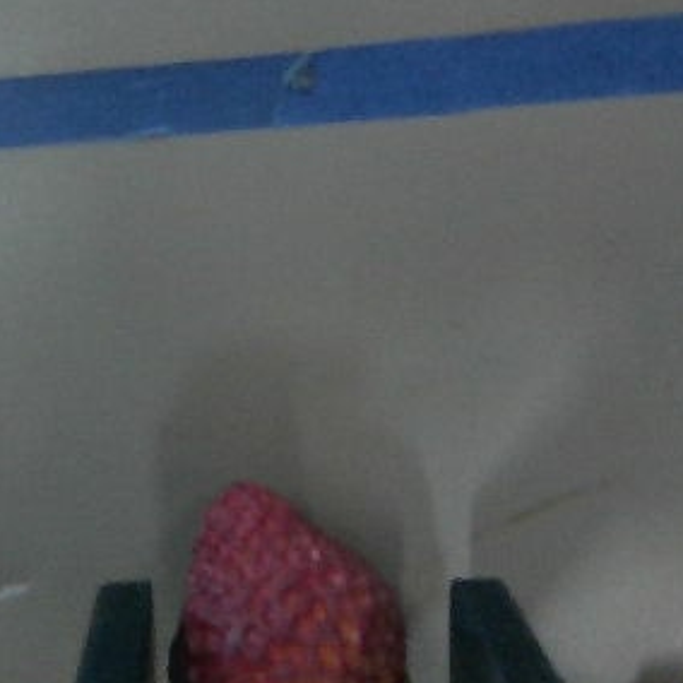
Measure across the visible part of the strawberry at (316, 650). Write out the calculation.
Physical span: about 3.0 cm
Opposite edges: (180, 618), (405, 672)
Apparent span = sqrt((405 - 180)^2 + (672 - 618)^2) = 231 px
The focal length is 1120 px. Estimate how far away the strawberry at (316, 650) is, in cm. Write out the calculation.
Depth = focal length * physical span / apparent span = 1120 * 3.0 / 231 = 14.5 cm
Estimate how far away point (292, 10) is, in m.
0.146
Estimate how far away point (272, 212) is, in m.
0.152
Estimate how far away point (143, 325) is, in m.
0.158
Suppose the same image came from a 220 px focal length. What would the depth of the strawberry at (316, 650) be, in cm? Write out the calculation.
Depth = focal length * physical span / apparent span = 220 * 3.0 / 231 = 2.9 cm
